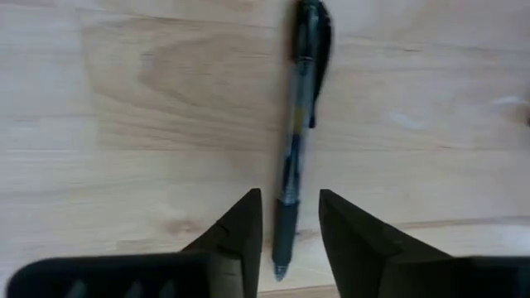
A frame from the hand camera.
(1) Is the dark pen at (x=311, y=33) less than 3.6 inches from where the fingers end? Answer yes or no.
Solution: yes
